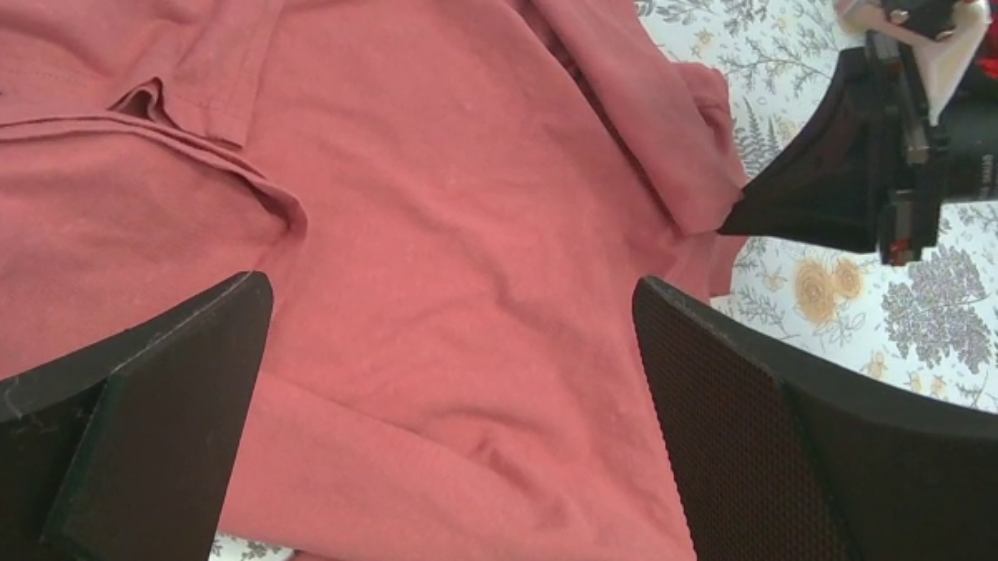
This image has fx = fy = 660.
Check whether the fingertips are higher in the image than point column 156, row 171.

No.

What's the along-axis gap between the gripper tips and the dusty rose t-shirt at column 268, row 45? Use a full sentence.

In the pointing direction, the distance still to close between the jaws and the dusty rose t-shirt at column 268, row 45 is 18.9cm.

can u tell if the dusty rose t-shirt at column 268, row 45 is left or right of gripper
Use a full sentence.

To center on the dusty rose t-shirt at column 268, row 45, the arm must translate left.

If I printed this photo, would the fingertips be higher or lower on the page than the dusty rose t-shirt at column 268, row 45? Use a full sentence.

In the photo, the fingertips appear lower than the dusty rose t-shirt at column 268, row 45.

